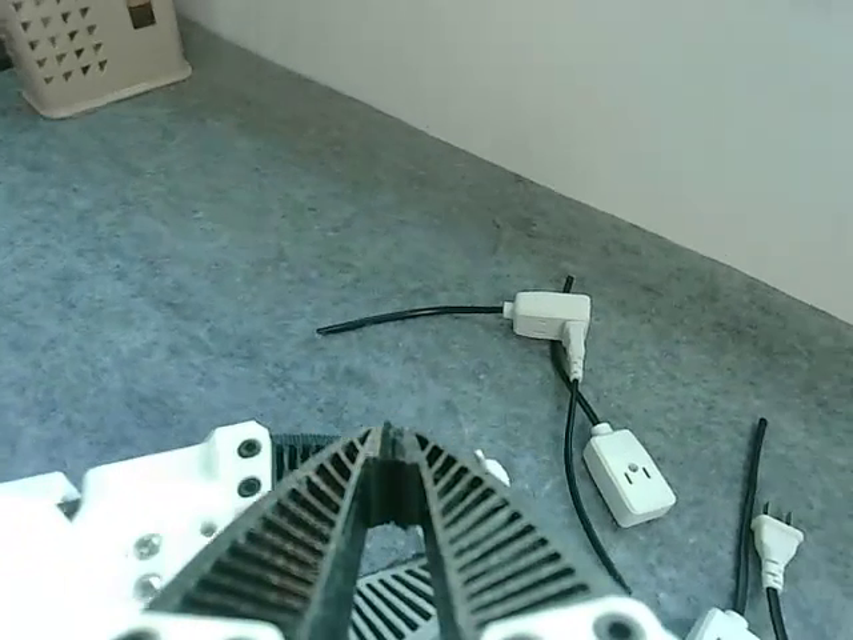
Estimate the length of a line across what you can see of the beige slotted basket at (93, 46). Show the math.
Actual size ≈ 15.2 cm
Edges: (11, 59), (185, 59)
Size in the image = 185 − 11 = 174 px
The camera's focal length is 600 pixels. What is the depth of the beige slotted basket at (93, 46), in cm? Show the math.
Depth = focal length × actual size ÷ size in the image = 600 × 15.2 ÷ 174 = 52.4 cm
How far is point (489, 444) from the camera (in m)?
0.351
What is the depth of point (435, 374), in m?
0.383
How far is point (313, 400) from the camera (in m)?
0.363
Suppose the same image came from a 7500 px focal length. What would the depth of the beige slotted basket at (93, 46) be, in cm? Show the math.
Depth = focal length × actual size ÷ size in the image = 7500 × 15.2 ÷ 174 = 655.2 cm
